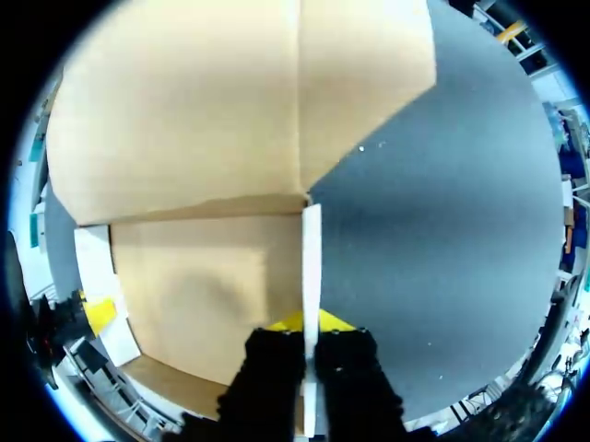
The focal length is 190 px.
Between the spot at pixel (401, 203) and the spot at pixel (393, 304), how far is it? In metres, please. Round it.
Around 0.06 m
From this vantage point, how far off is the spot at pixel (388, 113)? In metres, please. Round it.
Around 0.10 m
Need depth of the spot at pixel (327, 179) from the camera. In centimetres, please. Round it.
Around 10 cm
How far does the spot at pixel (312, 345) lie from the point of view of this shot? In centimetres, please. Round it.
Around 7 cm
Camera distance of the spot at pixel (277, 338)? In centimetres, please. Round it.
Around 7 cm
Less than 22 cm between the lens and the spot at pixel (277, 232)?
Yes
